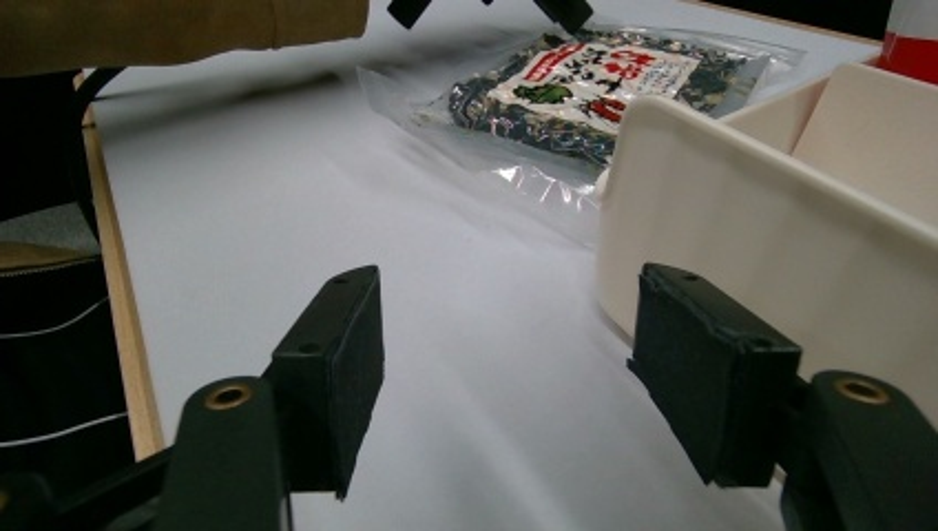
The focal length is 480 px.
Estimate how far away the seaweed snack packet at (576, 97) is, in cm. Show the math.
Physical span ≈ 18.1 cm
Edge pixels: (450, 97), (746, 97)
Span in pixels = 746 − 450 = 296 px
Distance from the camera = focal length × physical span ÷ span in pixels = 480 × 18.1 ÷ 296 = 29.4 cm
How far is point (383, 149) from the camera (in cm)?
29.5
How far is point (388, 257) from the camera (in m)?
0.221
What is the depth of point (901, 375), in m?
0.089
